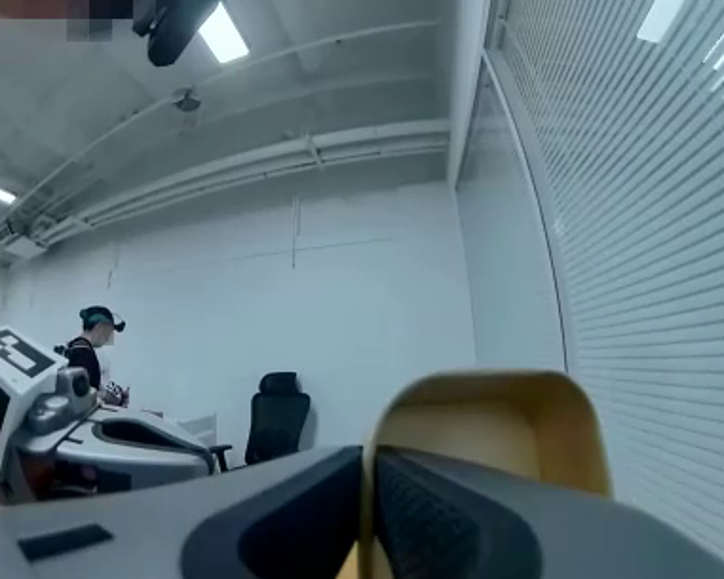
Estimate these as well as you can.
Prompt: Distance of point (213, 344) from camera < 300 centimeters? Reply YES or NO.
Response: YES

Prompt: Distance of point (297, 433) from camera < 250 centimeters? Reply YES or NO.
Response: YES

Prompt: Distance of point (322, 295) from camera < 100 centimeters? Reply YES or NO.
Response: NO

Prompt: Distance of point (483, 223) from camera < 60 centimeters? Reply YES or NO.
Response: NO

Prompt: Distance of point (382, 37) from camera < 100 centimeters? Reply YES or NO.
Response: NO

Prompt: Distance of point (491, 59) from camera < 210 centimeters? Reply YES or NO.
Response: YES

